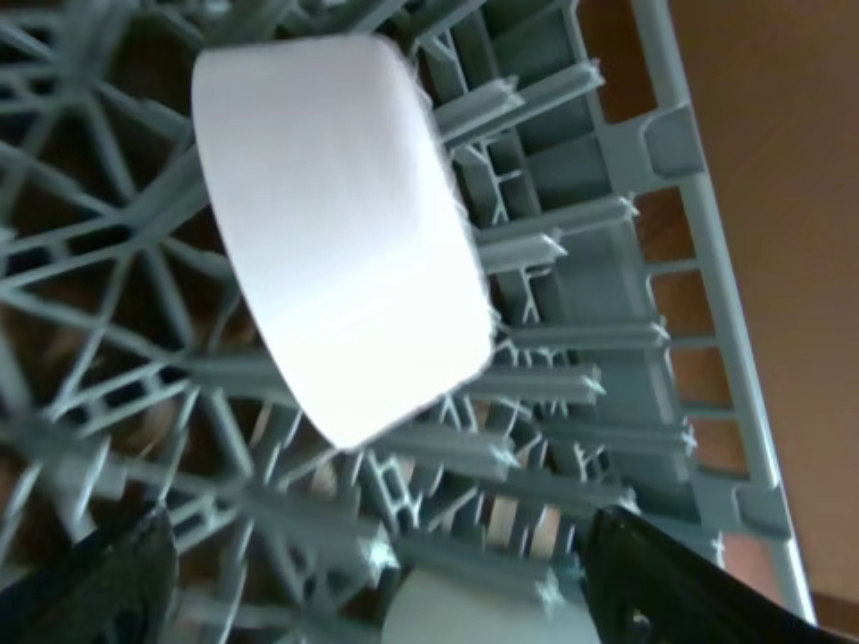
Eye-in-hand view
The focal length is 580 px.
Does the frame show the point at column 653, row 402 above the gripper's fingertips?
Yes.
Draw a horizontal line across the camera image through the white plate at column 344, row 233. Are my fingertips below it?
Yes.
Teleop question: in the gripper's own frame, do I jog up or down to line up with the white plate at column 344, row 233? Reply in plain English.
It's up in the gripper's frame.
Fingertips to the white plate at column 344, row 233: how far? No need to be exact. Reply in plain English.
6 cm.
